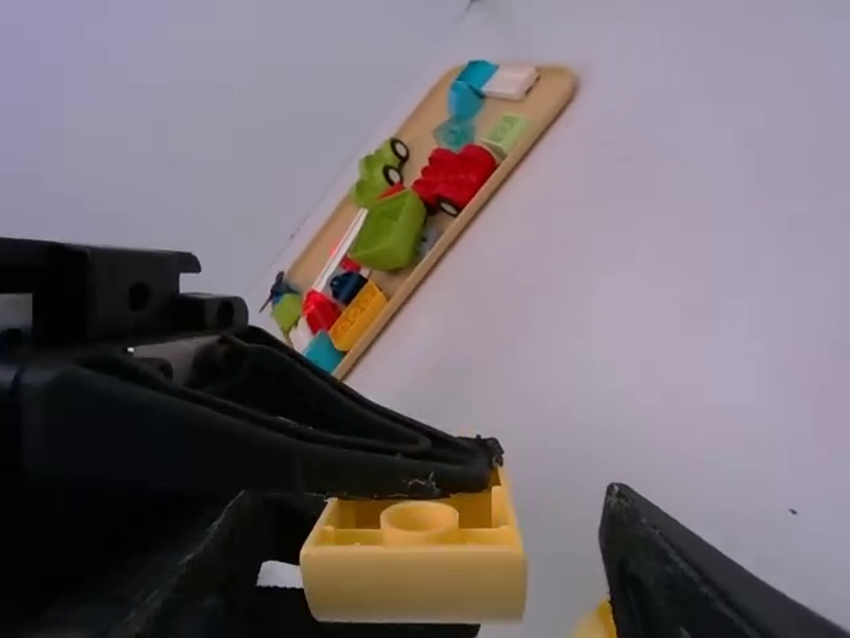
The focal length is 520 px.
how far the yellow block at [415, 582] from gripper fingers About 2.3 cm from the yellow block at [415, 582].
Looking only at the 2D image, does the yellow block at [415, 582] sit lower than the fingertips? Yes.
